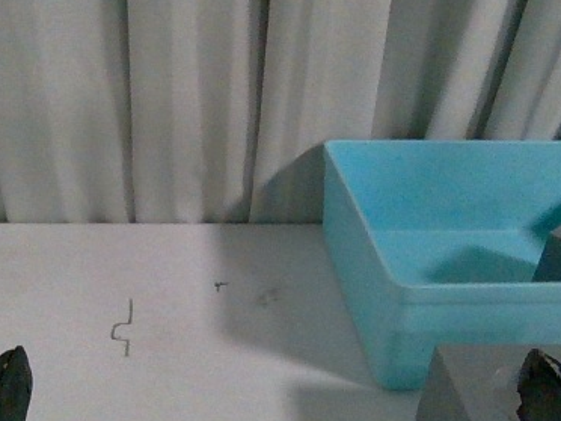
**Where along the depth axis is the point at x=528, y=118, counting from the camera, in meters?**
Roughly 0.608 meters.

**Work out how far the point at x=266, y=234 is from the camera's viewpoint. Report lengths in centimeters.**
The point at x=266, y=234 sits about 62.3 centimeters away.

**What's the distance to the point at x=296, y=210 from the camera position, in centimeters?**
I'd estimate 63.6 centimeters.

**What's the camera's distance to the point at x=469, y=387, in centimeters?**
That's 34.9 centimeters.

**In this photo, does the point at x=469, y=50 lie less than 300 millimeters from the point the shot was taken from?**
No

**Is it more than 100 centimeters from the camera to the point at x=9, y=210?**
No

